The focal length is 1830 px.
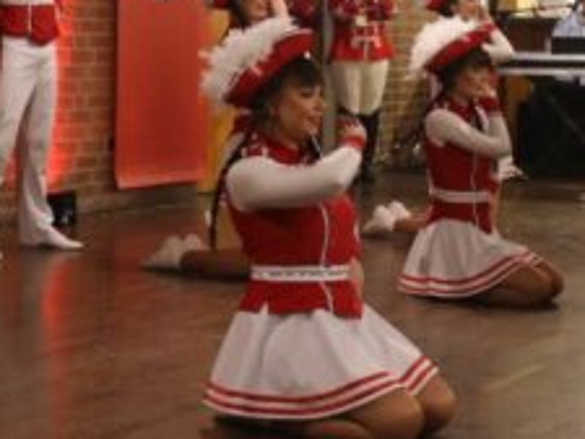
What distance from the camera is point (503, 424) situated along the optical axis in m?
4.69

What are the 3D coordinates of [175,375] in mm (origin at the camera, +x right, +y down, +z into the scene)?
(-332, 443, 5201)

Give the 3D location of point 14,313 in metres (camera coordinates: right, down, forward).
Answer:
(-0.94, 0.32, 6.17)

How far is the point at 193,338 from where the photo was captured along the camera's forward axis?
228 inches

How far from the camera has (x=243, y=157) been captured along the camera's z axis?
452 cm

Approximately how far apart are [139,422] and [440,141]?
2.26 meters

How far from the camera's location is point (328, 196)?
435 centimetres

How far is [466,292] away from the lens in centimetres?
653

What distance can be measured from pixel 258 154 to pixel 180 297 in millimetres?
2233

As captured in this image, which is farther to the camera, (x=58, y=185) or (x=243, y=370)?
(x=58, y=185)

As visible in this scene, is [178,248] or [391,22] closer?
[178,248]

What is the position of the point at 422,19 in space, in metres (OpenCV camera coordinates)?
(0.91, -1.41, 13.01)

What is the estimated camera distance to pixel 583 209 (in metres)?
9.97

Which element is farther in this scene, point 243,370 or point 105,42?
point 105,42

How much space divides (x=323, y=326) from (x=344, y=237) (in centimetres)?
23

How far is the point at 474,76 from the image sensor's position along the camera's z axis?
6.41m

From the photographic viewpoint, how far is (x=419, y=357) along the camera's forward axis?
455 cm

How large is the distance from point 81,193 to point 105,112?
485mm

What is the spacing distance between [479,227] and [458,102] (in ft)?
1.48

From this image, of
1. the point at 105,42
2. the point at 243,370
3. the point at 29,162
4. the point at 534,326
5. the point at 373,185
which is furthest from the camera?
the point at 373,185

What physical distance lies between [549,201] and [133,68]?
246 cm

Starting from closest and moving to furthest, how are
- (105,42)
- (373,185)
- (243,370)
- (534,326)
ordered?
1. (243,370)
2. (534,326)
3. (105,42)
4. (373,185)

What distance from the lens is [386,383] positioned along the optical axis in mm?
4338
